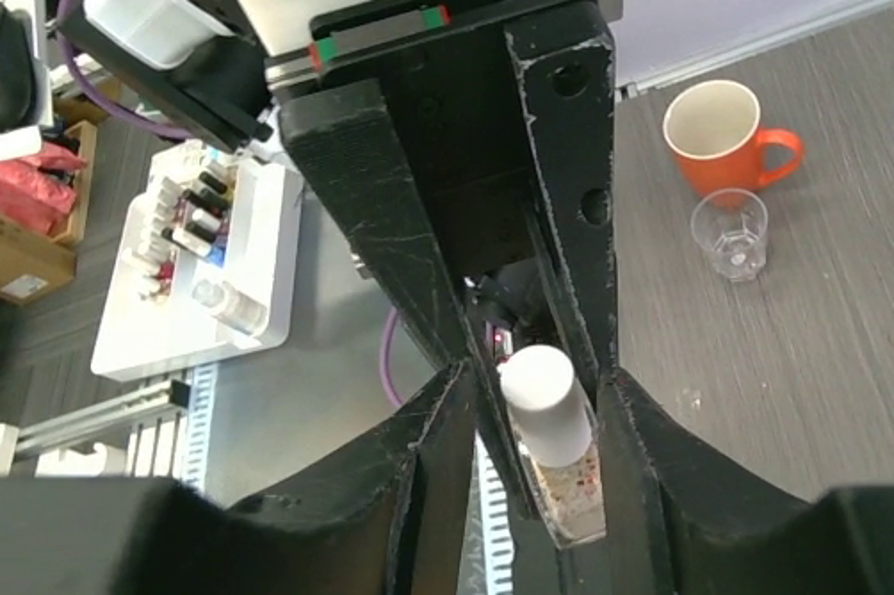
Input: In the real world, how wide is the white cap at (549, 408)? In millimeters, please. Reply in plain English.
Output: The white cap at (549, 408) is approximately 16 mm in width.
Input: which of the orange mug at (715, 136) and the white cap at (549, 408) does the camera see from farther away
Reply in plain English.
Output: Of the pair the orange mug at (715, 136) and the white cap at (549, 408), the one farther out is the orange mug.
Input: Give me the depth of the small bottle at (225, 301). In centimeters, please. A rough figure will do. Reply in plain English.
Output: Along the camera's viewing axis, the small bottle at (225, 301) is 75 cm out.
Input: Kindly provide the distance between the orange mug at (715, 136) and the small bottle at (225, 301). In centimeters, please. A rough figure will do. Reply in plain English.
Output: Measured point to point, the orange mug at (715, 136) and the small bottle at (225, 301) are 53 cm apart.
